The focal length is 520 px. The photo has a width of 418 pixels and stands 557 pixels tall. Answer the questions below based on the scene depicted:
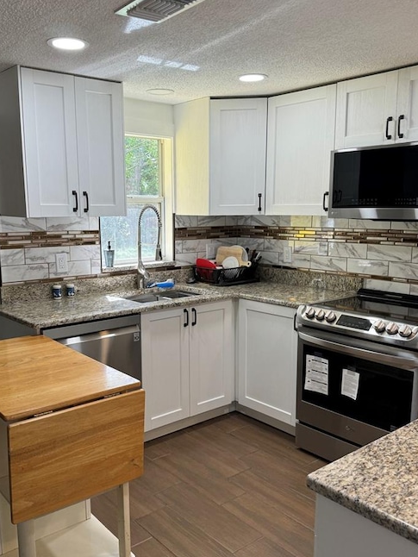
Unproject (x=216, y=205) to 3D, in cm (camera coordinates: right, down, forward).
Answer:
(6, -54, 387)

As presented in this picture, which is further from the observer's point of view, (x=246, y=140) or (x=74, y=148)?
(x=246, y=140)

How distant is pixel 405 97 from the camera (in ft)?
9.76

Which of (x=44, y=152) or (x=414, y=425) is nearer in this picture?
(x=414, y=425)

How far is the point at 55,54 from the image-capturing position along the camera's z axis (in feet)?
8.83

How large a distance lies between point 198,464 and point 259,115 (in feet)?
8.05

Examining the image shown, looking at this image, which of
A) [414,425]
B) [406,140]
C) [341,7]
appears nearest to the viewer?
[414,425]

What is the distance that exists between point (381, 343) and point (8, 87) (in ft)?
8.42

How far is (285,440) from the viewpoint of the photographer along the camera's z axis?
11.2ft

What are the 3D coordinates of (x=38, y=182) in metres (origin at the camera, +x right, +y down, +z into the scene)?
(-1.02, -0.57, 3.05)

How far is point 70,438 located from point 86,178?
1.93 m

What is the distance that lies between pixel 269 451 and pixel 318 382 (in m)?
0.55

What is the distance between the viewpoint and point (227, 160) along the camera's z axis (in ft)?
12.6

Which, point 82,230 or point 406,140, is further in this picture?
point 82,230

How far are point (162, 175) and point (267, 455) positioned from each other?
2301 mm

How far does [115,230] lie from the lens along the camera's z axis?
3.90 metres

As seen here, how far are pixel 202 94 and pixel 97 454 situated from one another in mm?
2701

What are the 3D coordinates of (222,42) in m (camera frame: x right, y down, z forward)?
(0.06, -1.13, 2.52)

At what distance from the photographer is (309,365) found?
10.4ft

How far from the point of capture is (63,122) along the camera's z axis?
3122mm

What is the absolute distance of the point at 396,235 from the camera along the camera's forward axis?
339cm

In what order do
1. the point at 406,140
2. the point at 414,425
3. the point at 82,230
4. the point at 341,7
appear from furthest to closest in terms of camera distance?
the point at 82,230
the point at 406,140
the point at 341,7
the point at 414,425

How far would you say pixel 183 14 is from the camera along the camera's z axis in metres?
2.13
